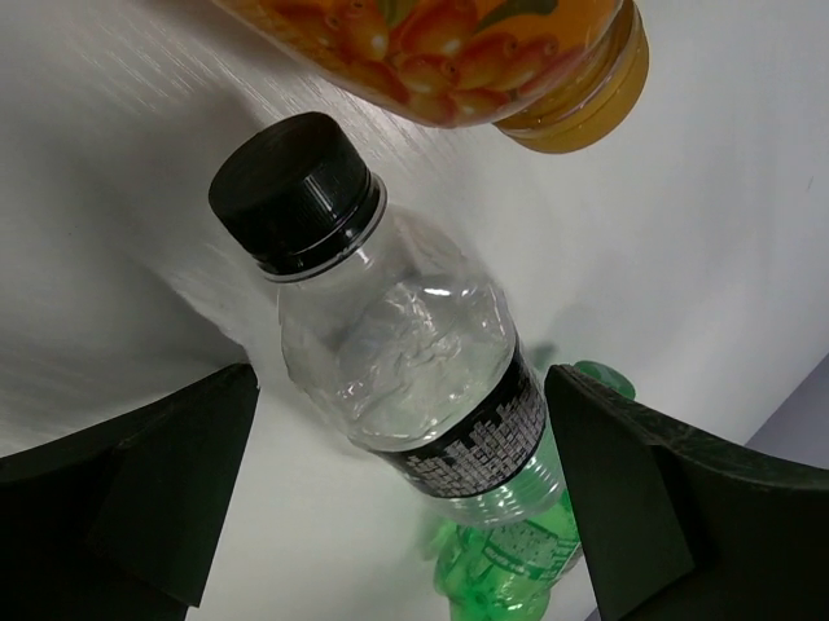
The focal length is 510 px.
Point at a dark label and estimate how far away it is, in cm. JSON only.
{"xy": [494, 443], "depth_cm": 13.8}
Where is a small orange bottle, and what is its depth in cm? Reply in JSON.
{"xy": [393, 51], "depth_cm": 7.7}
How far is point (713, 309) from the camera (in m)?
0.345
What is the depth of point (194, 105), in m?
0.106
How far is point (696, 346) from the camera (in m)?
0.363
